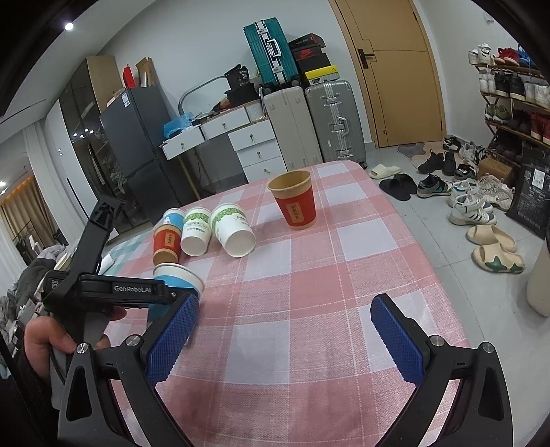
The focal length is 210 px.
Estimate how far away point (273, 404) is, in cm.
15.4
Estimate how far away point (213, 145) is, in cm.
199.8
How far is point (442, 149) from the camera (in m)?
1.559
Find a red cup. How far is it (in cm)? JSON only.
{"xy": [291, 188], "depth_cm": 31.1}
